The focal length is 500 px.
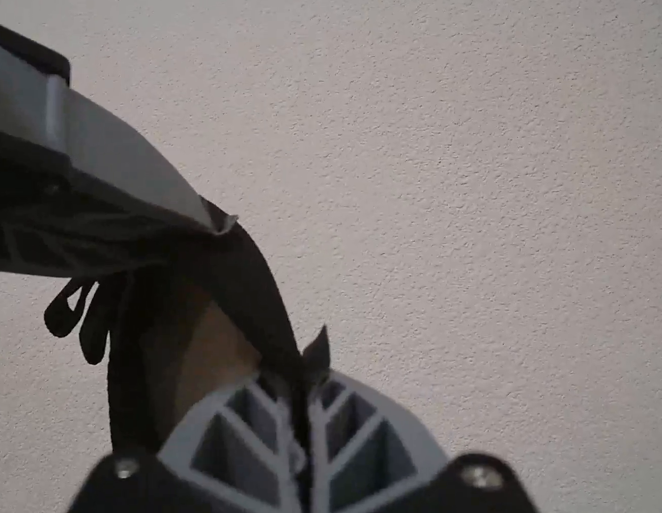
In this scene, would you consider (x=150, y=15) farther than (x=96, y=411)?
Yes

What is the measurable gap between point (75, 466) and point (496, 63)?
1.507 ft

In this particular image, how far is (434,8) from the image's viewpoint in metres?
0.392

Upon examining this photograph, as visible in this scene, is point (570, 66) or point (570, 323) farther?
point (570, 66)

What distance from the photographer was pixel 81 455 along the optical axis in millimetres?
366

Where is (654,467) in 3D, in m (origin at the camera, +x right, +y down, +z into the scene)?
(0.227, 0.148, 0.326)

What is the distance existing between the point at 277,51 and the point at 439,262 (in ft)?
0.714

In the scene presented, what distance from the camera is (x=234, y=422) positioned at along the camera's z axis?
9.3 centimetres

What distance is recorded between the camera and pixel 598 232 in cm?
35.4

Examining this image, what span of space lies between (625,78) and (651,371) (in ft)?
0.728

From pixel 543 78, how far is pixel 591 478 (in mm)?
295

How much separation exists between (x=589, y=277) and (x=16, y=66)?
0.363 m

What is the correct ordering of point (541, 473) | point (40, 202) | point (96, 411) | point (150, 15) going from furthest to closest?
point (150, 15) → point (96, 411) → point (541, 473) → point (40, 202)

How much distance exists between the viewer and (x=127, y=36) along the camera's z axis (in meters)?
0.417

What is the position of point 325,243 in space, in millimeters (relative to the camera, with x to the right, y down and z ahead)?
(-3, -10, 372)

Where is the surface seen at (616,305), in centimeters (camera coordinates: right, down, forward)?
(20.3, 3.5, 34.6)

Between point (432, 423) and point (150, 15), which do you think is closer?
point (432, 423)

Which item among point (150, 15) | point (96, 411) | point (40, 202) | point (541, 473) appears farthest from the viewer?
point (150, 15)

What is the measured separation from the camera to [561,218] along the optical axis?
0.358 m

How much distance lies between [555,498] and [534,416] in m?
0.059

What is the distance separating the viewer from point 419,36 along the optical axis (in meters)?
0.389

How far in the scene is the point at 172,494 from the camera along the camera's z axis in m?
0.070

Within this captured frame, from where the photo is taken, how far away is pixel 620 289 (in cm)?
34.7
